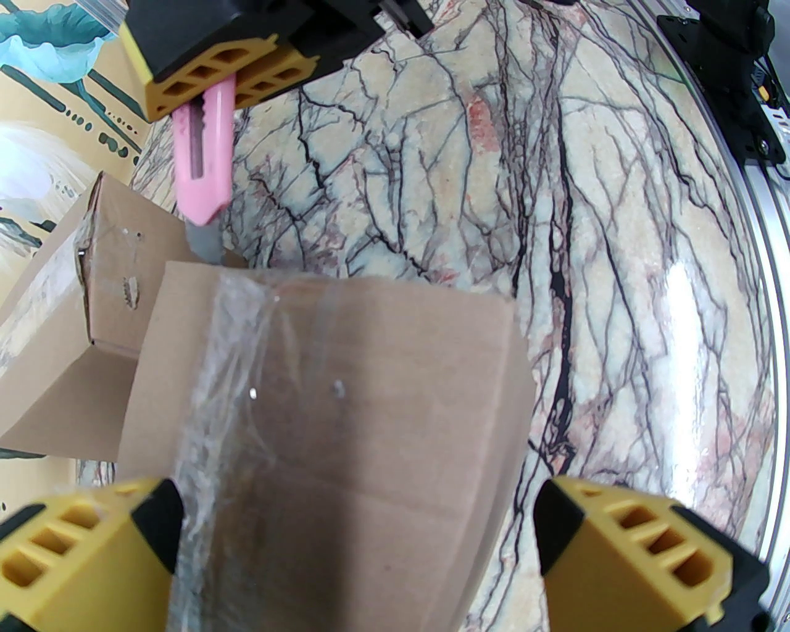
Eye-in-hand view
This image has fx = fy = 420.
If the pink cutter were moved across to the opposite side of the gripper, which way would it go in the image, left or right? Right.
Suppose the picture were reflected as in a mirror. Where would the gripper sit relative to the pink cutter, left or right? Left.
